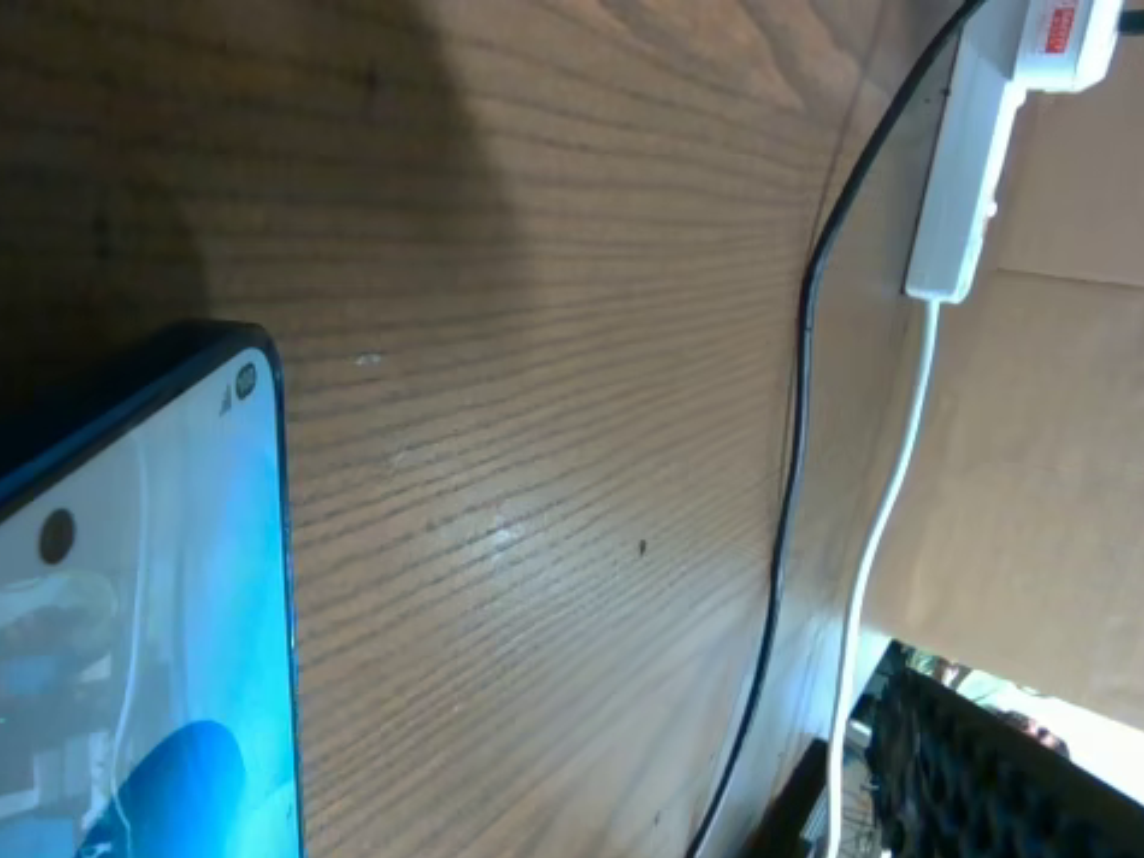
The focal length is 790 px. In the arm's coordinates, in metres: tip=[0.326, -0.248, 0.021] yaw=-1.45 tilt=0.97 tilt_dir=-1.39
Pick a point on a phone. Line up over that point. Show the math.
Phone: pixel (30, 610)
Going straight down, the gripper lands at: (325, 606)
Error right in the image ≈ -0.043 m
Error up in the image ≈ 0.035 m
Image right, in the arm's axes = (cos(yaw), sin(yaw)) = (cos(-1.45), sin(-1.45)) = (0.121, -0.993)
Image up, in the arm's axes = (-sin(yaw), cos(yaw)) = (0.993, 0.121)
Move = error right · image right + error up · image up = -0.043 · (0.121, -0.993) + 0.035 · (0.993, 0.121) = (0.030, 0.047) m
Goal = tip + move = (0.326, -0.248) + (0.030, 0.047) = (0.356, -0.201) m
Length of the move = √(0.030² + 0.047²) = 0.056 m
Lined up already (within 0.02 m)? 0.056 ≥ 0.02, so no
